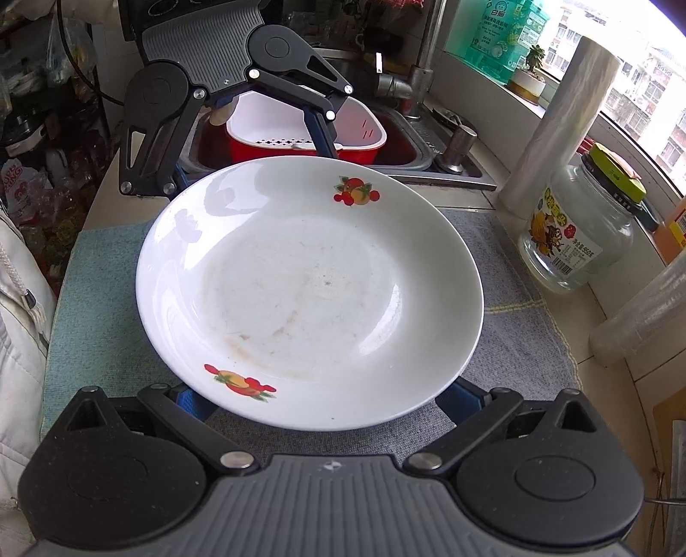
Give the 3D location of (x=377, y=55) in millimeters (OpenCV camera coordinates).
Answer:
(78, -405, 426)

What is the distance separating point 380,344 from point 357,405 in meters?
0.044

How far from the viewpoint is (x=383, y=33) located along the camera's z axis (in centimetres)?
60.2

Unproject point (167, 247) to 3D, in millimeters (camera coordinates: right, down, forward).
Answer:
(-83, -23, 144)

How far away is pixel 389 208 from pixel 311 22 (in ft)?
2.922

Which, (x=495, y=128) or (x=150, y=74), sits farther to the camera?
(x=495, y=128)

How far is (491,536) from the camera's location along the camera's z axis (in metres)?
0.034

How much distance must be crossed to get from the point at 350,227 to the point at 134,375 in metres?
0.171

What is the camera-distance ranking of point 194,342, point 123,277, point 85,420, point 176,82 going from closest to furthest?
point 85,420, point 194,342, point 176,82, point 123,277

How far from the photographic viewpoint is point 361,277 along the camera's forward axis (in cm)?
17.7

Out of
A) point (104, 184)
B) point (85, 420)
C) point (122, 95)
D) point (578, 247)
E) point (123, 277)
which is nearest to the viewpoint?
point (85, 420)

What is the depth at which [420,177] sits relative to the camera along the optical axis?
0.337m

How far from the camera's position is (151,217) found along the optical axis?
0.832ft

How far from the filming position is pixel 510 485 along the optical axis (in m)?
0.043

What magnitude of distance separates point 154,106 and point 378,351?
0.630 ft

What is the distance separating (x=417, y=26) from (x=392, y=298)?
2.482 ft

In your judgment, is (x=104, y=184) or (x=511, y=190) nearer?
(x=104, y=184)

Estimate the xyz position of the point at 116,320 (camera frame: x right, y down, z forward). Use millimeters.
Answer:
(-156, 19, 193)

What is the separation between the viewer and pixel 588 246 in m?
0.224

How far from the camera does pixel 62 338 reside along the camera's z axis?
0.174 m

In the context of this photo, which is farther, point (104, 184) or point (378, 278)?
point (104, 184)

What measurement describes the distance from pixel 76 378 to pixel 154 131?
17.0 cm

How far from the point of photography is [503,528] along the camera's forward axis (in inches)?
1.33
